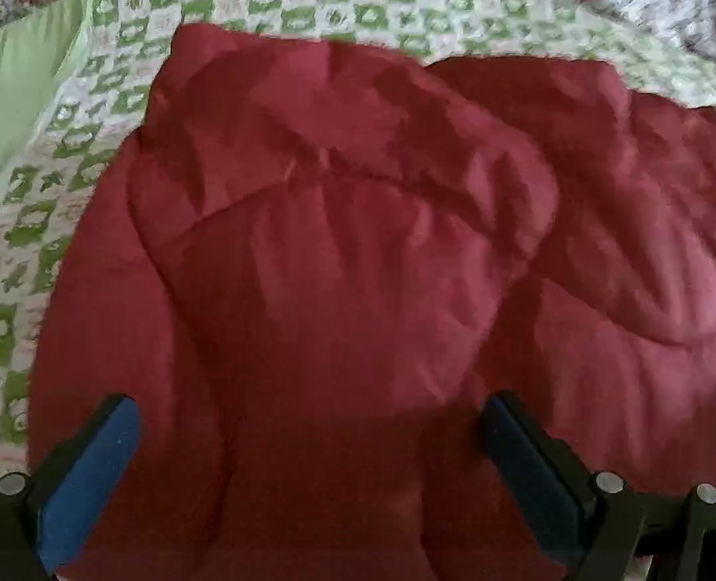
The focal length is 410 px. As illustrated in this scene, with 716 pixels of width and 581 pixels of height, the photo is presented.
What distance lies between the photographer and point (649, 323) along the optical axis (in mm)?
127

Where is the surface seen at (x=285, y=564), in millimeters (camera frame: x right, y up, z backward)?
(-18, -80, -98)

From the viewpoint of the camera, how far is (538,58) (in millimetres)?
206

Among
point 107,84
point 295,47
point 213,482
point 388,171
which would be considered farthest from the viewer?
point 107,84

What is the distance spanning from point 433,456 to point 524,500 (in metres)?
0.033

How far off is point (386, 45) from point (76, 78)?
0.345 meters

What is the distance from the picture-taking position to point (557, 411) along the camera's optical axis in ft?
0.372

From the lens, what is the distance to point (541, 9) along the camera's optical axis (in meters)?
0.415

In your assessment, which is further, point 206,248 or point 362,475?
point 206,248

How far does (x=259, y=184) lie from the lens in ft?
0.492

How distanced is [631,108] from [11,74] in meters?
0.642

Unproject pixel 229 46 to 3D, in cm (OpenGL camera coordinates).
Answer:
(-6.5, 13.0, -18.3)

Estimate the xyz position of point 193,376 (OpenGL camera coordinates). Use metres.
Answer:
(-0.050, -0.027, -0.119)

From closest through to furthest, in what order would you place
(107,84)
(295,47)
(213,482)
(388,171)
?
(213,482) < (388,171) < (295,47) < (107,84)

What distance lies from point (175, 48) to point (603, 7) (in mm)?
610

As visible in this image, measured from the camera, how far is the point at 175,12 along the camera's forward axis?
364mm

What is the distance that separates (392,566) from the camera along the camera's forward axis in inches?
3.93

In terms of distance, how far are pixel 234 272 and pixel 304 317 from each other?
0.030m

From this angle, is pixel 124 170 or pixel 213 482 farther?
pixel 124 170

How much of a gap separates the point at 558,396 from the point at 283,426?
8.5 centimetres

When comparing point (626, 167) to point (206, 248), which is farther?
point (626, 167)

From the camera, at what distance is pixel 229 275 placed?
0.132 meters

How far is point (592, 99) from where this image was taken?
193mm
